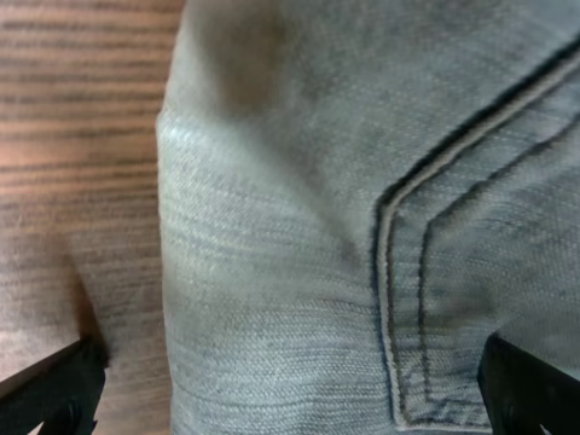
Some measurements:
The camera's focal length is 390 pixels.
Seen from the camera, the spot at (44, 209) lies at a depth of 7.6 cm.
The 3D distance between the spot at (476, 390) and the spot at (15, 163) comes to 13.8 cm.
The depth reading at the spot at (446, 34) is 7.3 cm.
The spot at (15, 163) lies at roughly 7.0 cm from the camera.
